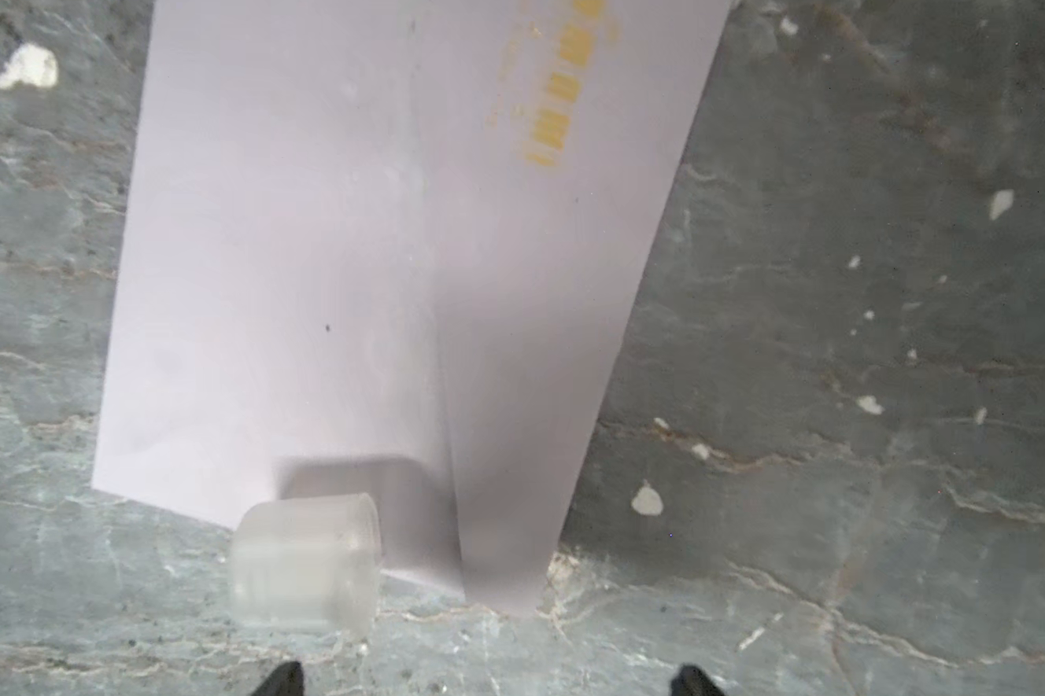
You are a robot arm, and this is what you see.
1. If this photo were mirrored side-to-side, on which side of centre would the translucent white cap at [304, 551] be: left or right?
right
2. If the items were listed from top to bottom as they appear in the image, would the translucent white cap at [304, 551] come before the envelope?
no
